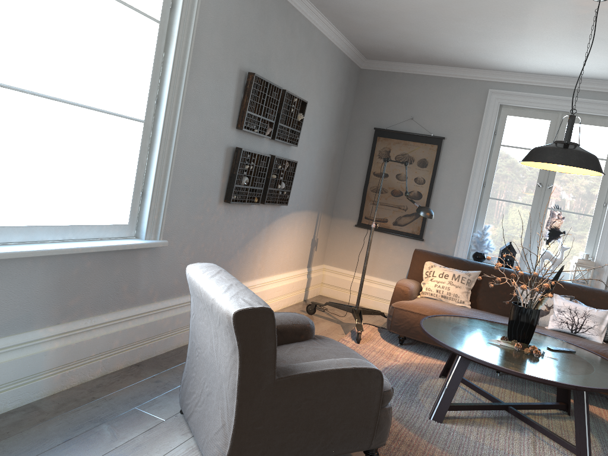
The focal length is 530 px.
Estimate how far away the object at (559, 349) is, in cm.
355.2
